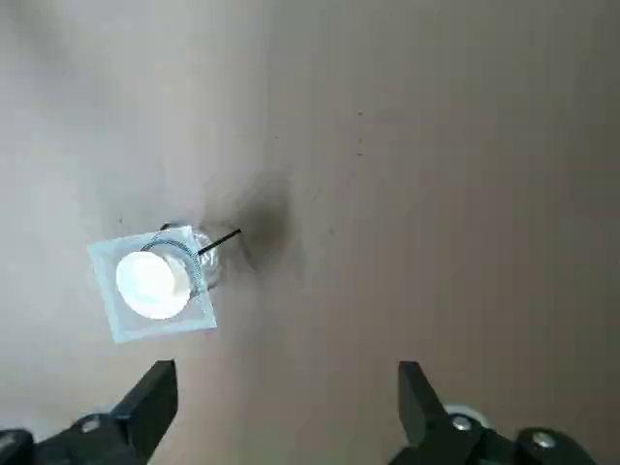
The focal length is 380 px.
(1) Report the distance the cup at column 153, row 277 lies ahead of the fingertips along the gripper's heading. (Unit: centimetres)
Solution: roughly 26.3 centimeters
